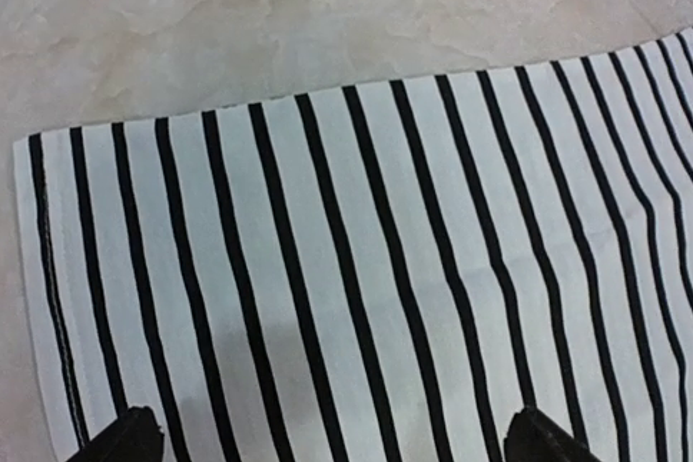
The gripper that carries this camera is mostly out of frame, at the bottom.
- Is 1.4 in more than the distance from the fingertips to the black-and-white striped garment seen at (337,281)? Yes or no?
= No
